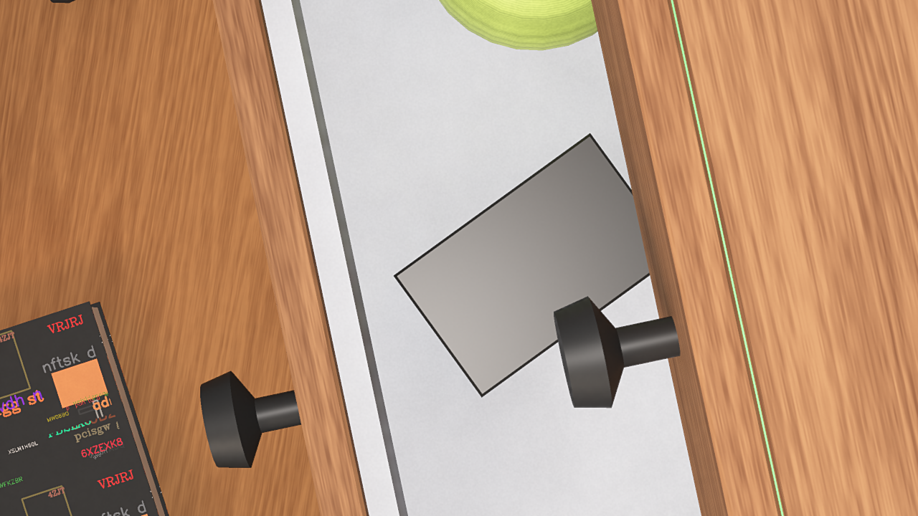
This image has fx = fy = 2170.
Distance of point (566, 84) from the lens, in millimeters? Just the number.
647

Distance of the box at pixel (529, 264) from the lens, in millimeters? Just the number.
615

Distance of point (701, 273) from the lens, in millimeters? Just the number.
498

Distance of point (152, 504) from the lens, in millimeters? Just the number.
869

Distance of point (196, 67) from the lens, in millimeters? Just the number.
900

Distance of point (905, 254) from the lens, in millimeters? Just the number.
488

